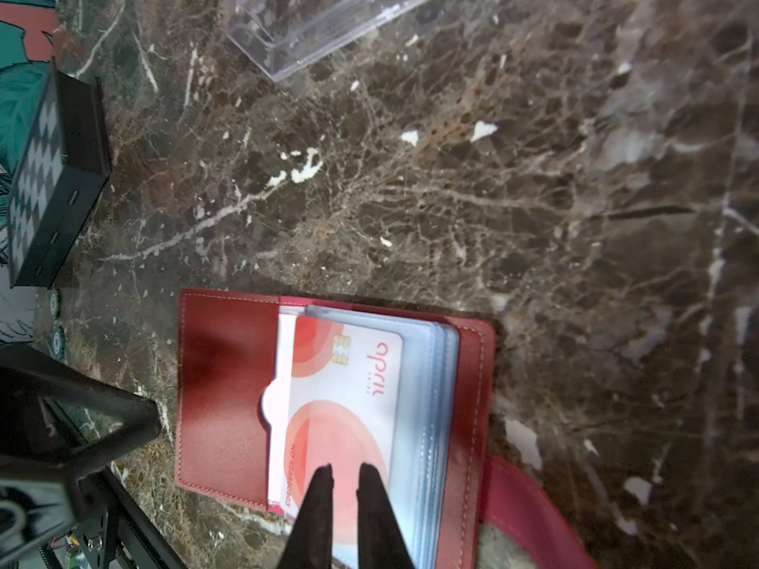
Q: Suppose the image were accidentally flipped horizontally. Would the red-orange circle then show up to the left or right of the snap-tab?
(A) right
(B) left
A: A
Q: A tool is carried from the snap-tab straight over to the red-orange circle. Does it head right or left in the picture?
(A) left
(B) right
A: A
